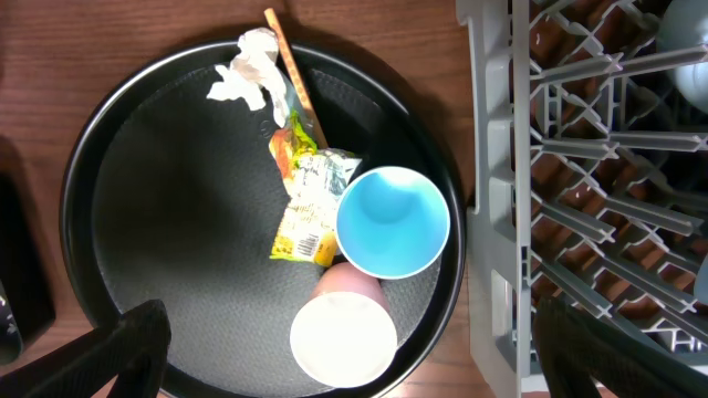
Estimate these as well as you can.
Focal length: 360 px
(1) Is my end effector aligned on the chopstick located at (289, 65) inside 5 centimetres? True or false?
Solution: False
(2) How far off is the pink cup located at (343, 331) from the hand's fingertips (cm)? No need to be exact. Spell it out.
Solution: Seventeen centimetres
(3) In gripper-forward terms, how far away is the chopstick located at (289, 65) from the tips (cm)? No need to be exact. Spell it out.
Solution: Twenty-two centimetres
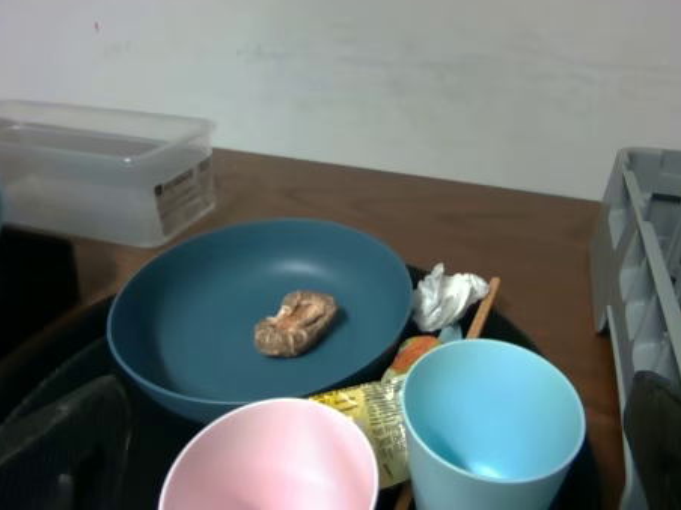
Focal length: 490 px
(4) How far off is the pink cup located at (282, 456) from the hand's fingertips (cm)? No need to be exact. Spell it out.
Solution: Fourteen centimetres
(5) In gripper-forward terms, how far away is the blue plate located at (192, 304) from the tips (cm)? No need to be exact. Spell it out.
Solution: Twenty-five centimetres
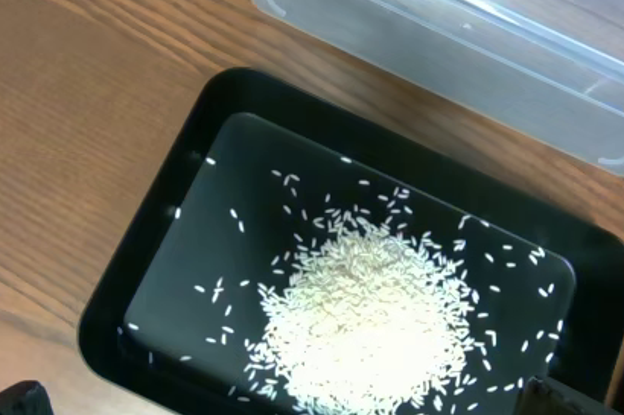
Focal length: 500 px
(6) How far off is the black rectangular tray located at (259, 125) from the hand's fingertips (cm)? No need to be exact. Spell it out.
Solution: Twenty-four centimetres
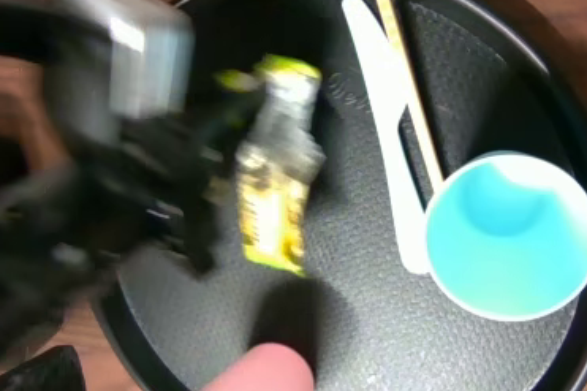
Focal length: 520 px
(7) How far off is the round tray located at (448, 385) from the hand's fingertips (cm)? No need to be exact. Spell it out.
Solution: Twenty-seven centimetres
